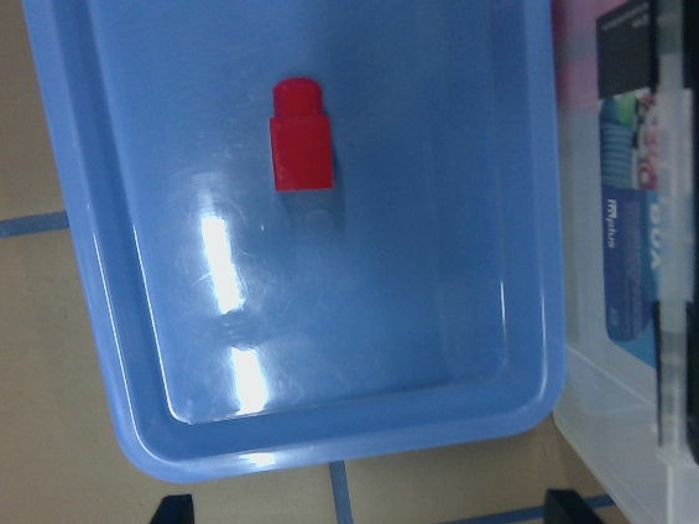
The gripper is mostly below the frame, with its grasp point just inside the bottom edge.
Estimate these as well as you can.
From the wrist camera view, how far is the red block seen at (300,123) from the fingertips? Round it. 20 cm
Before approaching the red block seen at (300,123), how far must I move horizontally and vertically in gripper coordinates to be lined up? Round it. left by 2 cm; up by 13 cm
